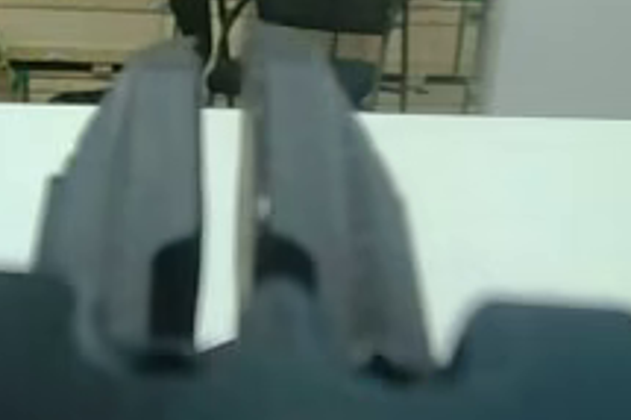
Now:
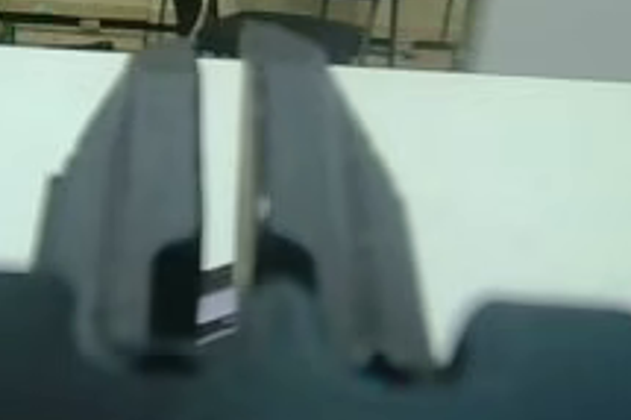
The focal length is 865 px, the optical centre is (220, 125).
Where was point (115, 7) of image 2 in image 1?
[127, 51]
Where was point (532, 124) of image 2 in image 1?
[551, 167]
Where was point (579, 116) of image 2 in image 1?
[598, 156]
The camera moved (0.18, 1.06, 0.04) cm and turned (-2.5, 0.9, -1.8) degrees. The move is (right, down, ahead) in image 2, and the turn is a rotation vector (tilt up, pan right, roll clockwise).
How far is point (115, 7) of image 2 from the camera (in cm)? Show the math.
Same point in image 1: (127, 51)
Lens distortion: small
Corrected for the turn = (127, 51) rotated by (2.5, -0.9, 1.8) degrees = (116, 10)
Shift in y = 10 - 7 = 3 px, too small to triangulate
Depth by eye ≈ 278.4 cm
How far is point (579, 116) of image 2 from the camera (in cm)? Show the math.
Same point in image 1: (598, 156)
Lens distortion: small
Corrected for the turn = (598, 156) rotated by (2.5, -0.9, 1.8) degrees = (581, 130)
Shift in y = 130 - 116 = 14 px
Pixels from centre = 130 - 125 = 5 px
Depth = (focal length × move down - pixels from centre × move ahead) / shift = (865 × 1.06 - 5 × 0.04) / 14 = (916.9 - 0.2) / 14 = 916.7 / 14 = 65.5 cm
